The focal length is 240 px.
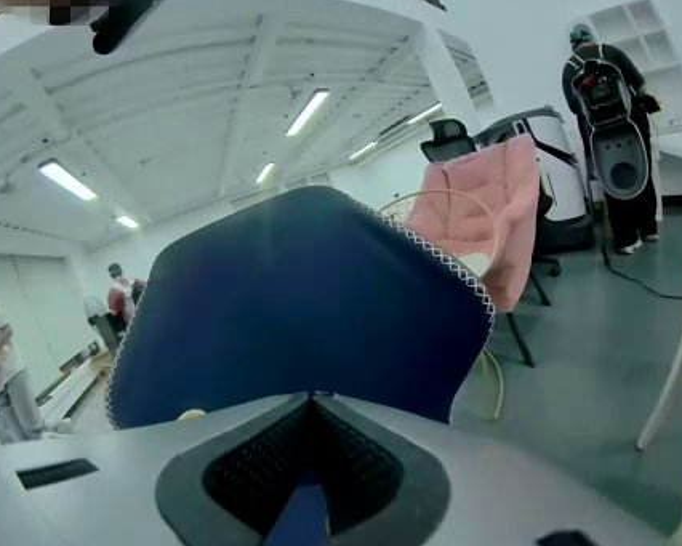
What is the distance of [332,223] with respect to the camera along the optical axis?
26.9 cm

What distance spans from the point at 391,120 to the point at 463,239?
4.847m

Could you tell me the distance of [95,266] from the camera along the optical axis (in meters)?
3.505

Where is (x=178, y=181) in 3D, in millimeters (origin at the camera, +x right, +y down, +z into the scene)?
(-2993, -1724, 3755)

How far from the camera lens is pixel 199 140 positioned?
9.393ft

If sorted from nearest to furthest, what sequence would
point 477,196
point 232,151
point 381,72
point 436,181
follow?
point 477,196, point 436,181, point 381,72, point 232,151

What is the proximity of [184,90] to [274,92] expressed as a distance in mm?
1191

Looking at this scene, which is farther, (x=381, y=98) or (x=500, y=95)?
(x=381, y=98)

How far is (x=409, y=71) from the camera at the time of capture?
3.203 meters

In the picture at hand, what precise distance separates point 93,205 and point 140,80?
8.994 ft

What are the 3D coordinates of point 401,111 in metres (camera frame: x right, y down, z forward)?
(1.363, -3.479, 4.652)

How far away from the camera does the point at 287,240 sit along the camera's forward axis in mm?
263

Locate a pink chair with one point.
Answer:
(498,216)

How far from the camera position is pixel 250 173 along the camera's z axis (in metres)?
4.727

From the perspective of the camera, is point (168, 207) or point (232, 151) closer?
point (232, 151)

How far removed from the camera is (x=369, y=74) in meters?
3.006

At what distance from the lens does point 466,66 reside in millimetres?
3171

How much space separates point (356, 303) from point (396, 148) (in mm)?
6020
